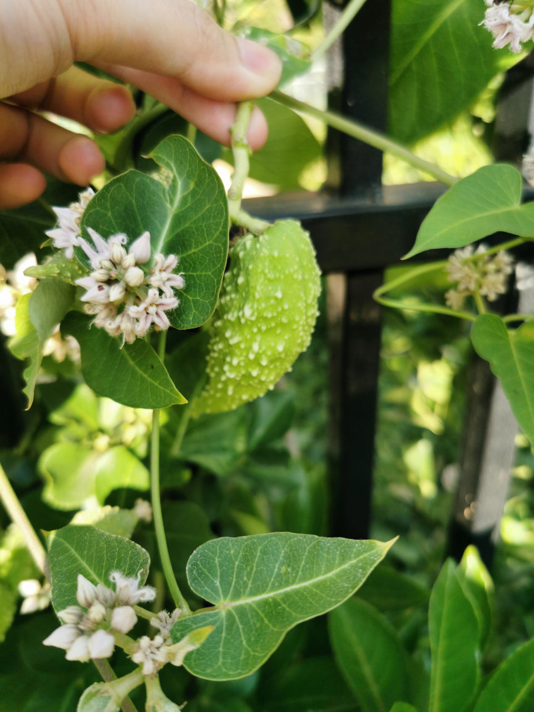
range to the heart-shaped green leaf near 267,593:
0.19 metres
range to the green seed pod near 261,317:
0.23 metres
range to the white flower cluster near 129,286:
0.20 metres
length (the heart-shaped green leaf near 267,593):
0.07 metres
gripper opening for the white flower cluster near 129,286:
0.04 metres
